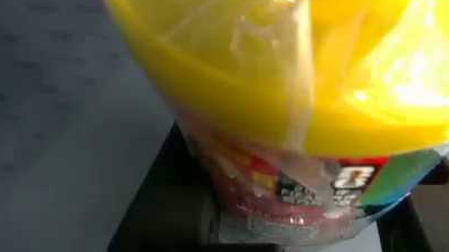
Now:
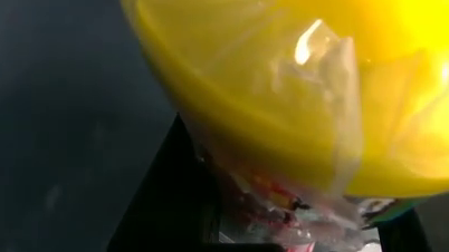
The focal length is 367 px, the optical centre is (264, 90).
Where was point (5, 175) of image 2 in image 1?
out of view
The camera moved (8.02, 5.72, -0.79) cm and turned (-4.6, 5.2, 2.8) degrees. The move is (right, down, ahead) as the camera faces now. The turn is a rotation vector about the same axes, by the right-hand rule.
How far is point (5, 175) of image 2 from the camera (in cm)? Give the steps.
In image 1: out of view, so can't triangulate
Estimated depth ≈ 22.3 cm
